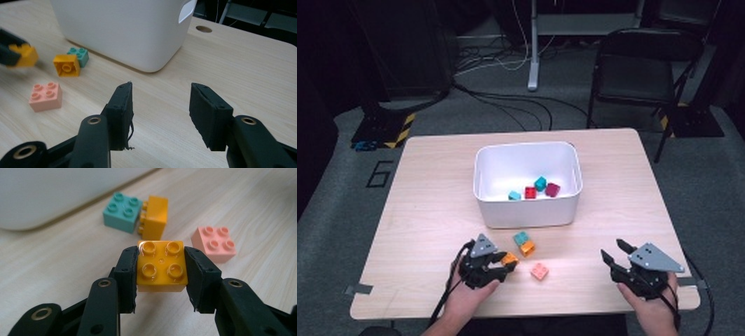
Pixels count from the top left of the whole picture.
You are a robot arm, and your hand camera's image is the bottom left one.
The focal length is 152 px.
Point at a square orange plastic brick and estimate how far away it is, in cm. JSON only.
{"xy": [162, 266], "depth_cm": 8.9}
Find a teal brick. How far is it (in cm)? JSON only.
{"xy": [121, 211], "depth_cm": 14.5}
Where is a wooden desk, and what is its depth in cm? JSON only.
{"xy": [52, 265], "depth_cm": 12.8}
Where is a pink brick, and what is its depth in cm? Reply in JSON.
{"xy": [213, 243], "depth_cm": 14.1}
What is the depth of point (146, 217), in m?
0.129
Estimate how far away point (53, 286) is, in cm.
12.0
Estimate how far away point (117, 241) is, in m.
0.150
